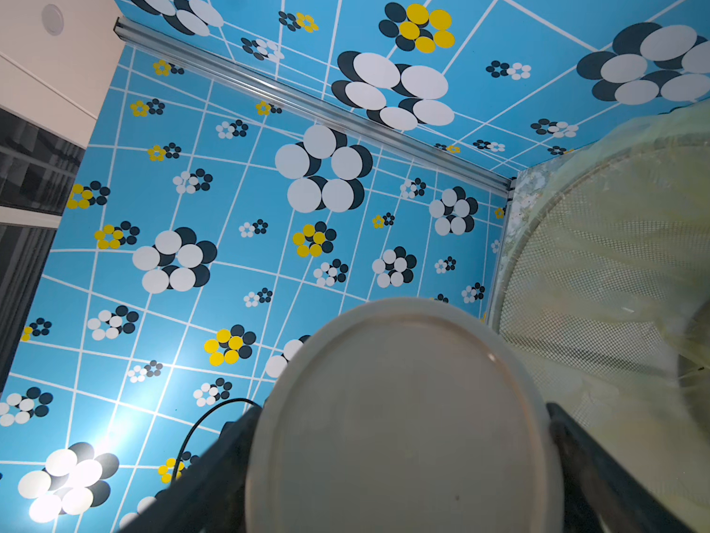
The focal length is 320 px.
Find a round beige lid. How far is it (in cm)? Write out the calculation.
Position in the image: (430, 417)
Edge pixels: (261, 415), (547, 415)
Span in pixels = 547 − 261 = 286 px
Actual span ≈ 7.3 cm
Distance from the camera = focal length × actual span ÷ span in pixels = 320 × 7.3 ÷ 286 = 8.2 cm
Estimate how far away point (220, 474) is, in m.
0.08
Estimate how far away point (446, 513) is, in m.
0.08
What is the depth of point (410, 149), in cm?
82.5
